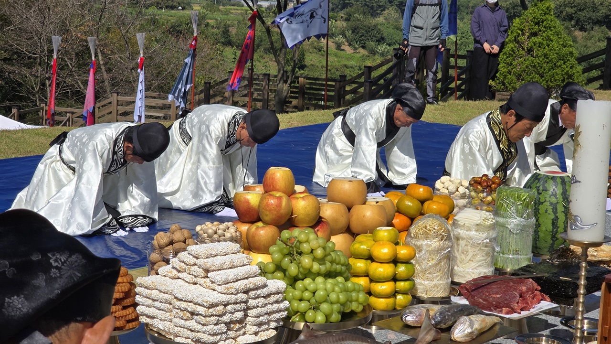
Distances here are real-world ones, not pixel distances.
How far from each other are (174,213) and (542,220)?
3.31 m

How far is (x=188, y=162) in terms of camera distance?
604 centimetres

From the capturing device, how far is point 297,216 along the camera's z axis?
9.56 feet

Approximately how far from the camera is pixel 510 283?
2.87 meters

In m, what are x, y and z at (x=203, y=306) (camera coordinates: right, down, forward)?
(-0.34, 0.45, 2.16)

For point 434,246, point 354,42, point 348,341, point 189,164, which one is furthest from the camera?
point 354,42

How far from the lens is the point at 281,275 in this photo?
8.42ft

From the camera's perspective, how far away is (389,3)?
176ft

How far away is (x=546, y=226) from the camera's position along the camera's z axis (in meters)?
3.70

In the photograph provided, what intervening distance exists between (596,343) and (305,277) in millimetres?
1091

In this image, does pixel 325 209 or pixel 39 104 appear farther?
pixel 39 104

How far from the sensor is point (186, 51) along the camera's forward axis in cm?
2305

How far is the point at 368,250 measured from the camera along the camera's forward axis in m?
2.84

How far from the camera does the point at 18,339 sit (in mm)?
754

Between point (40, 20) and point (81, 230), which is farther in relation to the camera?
point (40, 20)

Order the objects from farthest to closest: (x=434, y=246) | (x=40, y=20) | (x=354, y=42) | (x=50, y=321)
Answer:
(x=354, y=42) → (x=40, y=20) → (x=434, y=246) → (x=50, y=321)

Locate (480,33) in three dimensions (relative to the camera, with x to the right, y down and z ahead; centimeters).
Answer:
(353, -279, 1290)

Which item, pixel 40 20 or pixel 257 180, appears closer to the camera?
pixel 257 180

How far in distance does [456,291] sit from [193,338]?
55.3 inches

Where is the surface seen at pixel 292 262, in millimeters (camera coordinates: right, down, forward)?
(-53, 365, 2598)

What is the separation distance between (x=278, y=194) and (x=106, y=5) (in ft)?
67.9

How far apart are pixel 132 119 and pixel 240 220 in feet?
55.0

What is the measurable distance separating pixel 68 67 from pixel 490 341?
2046 cm
